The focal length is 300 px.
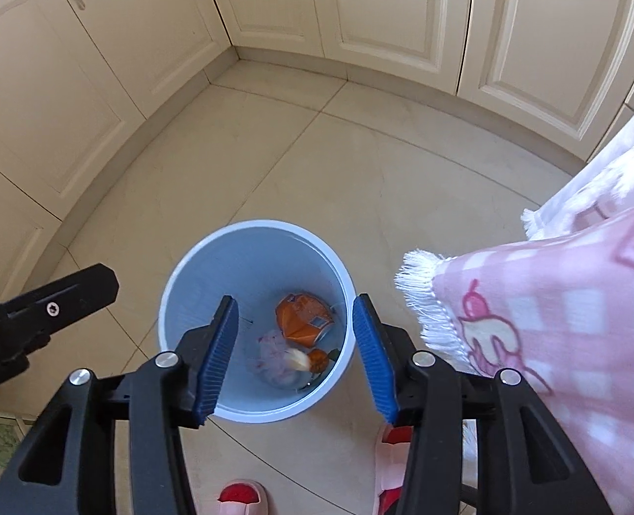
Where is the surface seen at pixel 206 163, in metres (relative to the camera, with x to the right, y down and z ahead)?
(-0.306, -0.257, 0.776)

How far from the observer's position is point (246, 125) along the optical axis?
814 millimetres

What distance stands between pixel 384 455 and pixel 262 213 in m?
0.57

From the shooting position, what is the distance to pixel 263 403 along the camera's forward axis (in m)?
0.40

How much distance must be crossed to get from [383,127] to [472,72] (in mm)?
289

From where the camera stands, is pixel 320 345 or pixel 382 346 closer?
pixel 382 346

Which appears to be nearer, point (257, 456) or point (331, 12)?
point (257, 456)

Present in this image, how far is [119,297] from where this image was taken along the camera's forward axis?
0.65 metres

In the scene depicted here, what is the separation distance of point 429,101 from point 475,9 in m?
0.33

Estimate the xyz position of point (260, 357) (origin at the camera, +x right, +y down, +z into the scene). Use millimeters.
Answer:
(-93, 172, 490)

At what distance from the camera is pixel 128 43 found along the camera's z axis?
1.903 ft

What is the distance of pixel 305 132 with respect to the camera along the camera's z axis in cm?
77.0

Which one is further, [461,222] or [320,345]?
[461,222]

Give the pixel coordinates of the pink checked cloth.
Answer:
(589, 316)

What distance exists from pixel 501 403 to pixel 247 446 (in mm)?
573

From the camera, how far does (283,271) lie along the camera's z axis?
0.46m

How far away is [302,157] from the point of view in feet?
2.42

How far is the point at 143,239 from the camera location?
70.8 centimetres
